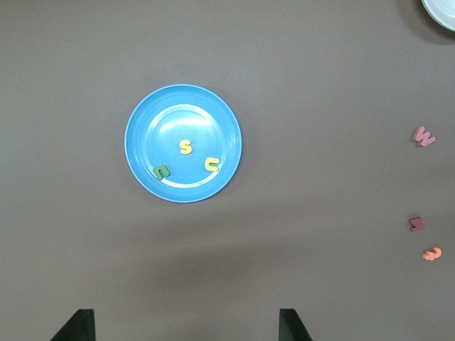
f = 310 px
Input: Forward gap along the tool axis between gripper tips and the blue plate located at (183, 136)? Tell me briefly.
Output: Approximately 39.0 centimetres.
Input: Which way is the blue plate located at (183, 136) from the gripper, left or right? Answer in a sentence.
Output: Pretty sure it's left.
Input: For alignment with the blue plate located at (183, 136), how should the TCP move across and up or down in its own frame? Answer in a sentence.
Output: Move 3.3 centimetres to the left and 13.3 centimetres up.
